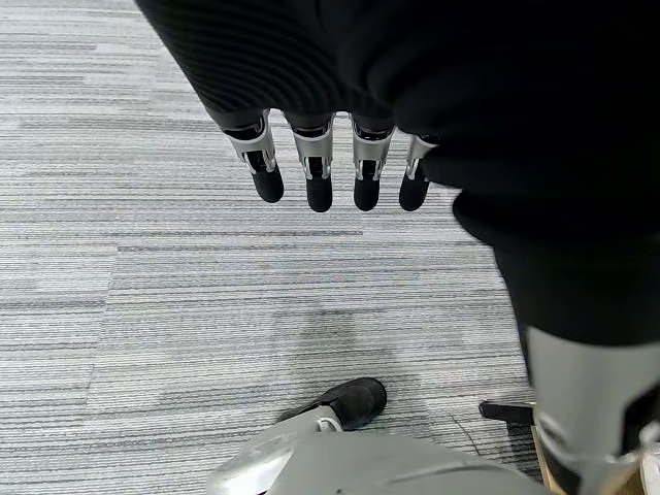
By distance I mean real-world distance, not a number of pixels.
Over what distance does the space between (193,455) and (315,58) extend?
588mm

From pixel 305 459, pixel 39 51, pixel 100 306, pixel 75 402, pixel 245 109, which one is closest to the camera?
pixel 245 109

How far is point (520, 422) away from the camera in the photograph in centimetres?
46.5

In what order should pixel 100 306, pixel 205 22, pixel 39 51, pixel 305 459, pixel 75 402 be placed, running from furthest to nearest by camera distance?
pixel 39 51 > pixel 100 306 > pixel 75 402 > pixel 305 459 > pixel 205 22

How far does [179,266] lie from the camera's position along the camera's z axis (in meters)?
0.604

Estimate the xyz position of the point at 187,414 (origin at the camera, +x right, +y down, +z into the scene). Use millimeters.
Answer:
(-240, 237, 519)

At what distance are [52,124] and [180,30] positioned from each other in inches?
34.44

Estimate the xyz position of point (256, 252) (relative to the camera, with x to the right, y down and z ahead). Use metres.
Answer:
(-0.159, -0.027, 0.631)

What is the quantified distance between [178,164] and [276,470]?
0.623 metres

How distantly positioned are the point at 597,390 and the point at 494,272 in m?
0.652

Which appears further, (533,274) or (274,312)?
(274,312)

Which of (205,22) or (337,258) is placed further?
(337,258)

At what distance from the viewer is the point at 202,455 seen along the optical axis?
0.502 metres

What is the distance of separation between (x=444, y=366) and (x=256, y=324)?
0.353 meters

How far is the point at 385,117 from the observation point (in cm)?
11.7

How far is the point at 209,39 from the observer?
0.070 metres

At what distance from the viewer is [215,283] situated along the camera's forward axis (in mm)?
600

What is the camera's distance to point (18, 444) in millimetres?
479

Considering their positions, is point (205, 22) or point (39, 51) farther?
point (39, 51)

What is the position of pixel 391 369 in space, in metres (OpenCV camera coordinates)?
(0.097, 0.187, 0.581)

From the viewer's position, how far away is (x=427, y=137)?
0.125 metres

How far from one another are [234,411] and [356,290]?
0.297 meters

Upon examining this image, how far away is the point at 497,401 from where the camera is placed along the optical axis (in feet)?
1.904
